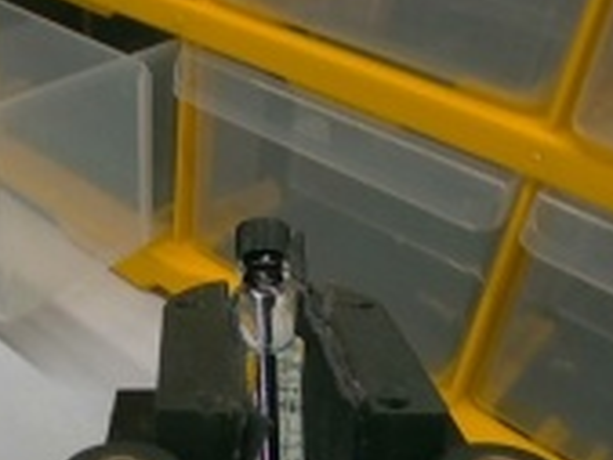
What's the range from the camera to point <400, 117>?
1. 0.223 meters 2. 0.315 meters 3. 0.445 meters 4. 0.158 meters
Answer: 1
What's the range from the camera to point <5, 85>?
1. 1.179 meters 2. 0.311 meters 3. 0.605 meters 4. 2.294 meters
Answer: 2
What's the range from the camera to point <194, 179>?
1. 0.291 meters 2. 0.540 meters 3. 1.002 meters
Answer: 1
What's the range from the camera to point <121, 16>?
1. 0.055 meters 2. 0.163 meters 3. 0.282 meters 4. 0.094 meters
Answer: 3
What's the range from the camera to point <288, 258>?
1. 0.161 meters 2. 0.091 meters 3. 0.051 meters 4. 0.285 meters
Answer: 2
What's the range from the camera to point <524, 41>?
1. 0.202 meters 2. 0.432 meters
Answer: 1
